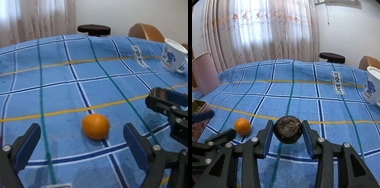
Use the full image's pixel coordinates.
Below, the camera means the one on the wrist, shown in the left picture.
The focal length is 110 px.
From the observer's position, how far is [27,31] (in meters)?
0.968

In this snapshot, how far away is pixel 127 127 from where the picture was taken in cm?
10.0

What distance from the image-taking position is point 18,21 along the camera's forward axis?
0.829 meters

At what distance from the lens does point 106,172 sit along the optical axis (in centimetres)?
11.5

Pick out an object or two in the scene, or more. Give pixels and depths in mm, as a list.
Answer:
- round orange (95, 129): 137 mm

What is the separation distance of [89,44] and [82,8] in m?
2.281

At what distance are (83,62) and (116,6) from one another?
2.293m

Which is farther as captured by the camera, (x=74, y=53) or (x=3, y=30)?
(x=3, y=30)

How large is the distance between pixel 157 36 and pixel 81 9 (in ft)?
5.569

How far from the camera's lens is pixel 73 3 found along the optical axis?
5.551ft

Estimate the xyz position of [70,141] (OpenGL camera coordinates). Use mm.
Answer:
(-30, -65, -143)

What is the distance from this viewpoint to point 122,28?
2059 mm

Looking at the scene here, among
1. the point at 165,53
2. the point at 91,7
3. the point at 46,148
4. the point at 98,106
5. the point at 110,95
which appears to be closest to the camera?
the point at 46,148

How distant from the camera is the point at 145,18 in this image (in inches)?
70.28

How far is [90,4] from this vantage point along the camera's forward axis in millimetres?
1820

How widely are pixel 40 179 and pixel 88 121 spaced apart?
9.9cm

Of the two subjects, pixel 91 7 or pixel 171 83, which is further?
pixel 91 7

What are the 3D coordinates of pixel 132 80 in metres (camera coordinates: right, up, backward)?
(0.093, 0.032, -0.263)
